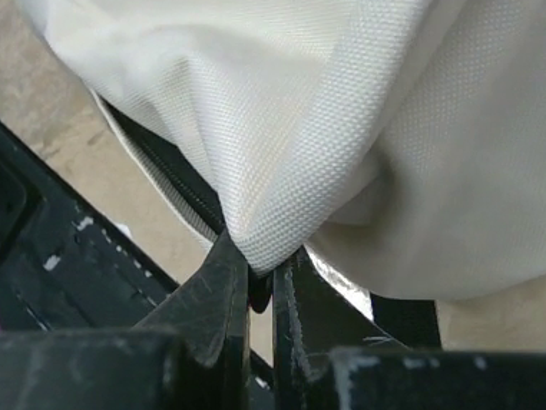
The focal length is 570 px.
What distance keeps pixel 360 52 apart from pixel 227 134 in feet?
0.12

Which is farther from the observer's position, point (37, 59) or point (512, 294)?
point (37, 59)

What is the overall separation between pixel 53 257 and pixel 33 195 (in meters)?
0.04

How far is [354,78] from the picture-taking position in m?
0.09

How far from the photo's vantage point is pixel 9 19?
0.37 meters

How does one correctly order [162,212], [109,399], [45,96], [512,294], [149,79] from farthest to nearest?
[45,96]
[162,212]
[512,294]
[149,79]
[109,399]

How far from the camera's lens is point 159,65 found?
150 millimetres

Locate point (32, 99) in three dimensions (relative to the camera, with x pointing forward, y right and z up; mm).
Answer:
(348, -151, 66)

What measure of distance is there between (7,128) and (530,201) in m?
0.31

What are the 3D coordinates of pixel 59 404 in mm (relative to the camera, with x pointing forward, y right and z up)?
(32, -12, -11)

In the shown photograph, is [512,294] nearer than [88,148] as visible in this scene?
Yes

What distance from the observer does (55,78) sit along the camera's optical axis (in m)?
0.34

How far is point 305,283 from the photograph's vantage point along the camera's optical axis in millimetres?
102

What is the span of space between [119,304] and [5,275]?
87 millimetres

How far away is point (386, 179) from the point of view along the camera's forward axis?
13.0 cm

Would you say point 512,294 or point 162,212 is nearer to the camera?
point 512,294

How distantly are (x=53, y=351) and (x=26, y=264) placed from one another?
1.027 ft

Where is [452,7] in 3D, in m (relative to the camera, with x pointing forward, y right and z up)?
(0.101, 0.033, 0.036)

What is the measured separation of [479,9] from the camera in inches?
4.16

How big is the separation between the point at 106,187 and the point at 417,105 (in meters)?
0.23

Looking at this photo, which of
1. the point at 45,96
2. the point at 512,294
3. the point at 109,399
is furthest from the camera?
the point at 45,96

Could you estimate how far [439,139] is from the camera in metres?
0.12

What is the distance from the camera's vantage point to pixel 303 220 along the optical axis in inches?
4.07
